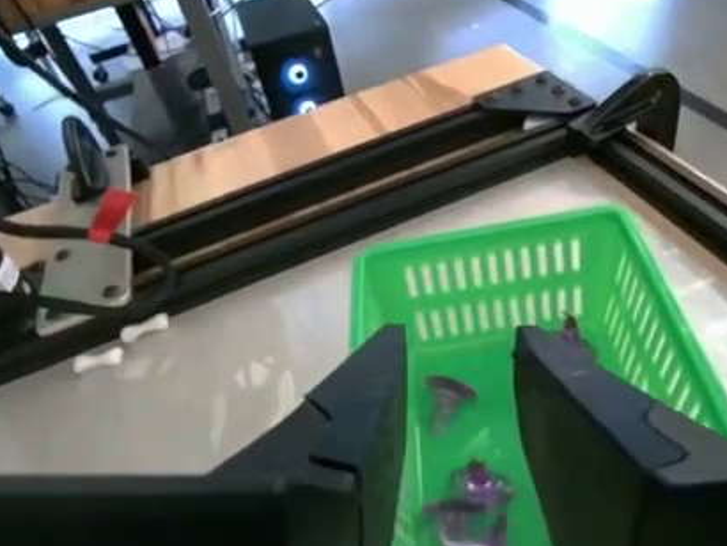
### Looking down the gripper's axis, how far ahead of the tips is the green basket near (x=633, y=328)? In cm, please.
Looks like 10.1 cm.

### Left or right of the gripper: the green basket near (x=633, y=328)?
The green basket near (x=633, y=328)? right.

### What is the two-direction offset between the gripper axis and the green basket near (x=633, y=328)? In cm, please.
Go 7.1 cm to the right and 4.7 cm down.

